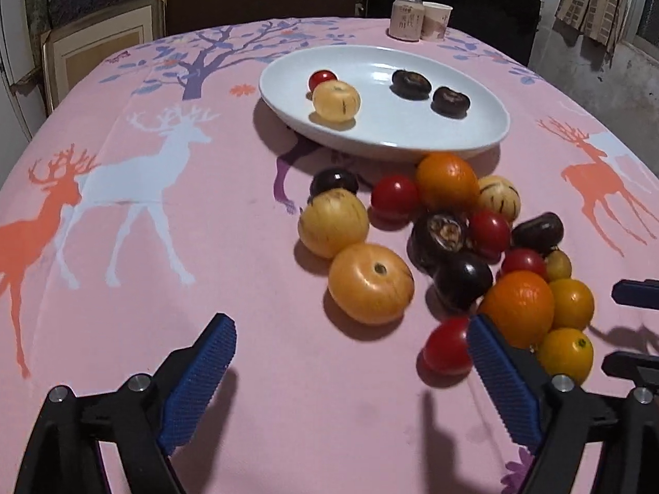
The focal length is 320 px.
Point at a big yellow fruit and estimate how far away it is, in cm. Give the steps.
Location: (371, 283)
Endpoints: (332, 260), (407, 306)
Apparent span = √((407 − 332)² + (306 − 260)²) = 88 px
Real span ≈ 4.3 cm
Distance from the camera = focal length × real span / apparent span = 320 × 4.3 / 88 = 15.6 cm
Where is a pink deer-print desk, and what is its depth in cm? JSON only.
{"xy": [148, 255], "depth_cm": 17.4}
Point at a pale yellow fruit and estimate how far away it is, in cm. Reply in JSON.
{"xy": [336, 100], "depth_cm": 25.7}
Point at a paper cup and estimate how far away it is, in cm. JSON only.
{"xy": [436, 19], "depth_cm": 53.4}
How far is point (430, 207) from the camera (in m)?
0.21
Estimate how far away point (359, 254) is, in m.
0.16
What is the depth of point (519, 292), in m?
0.14
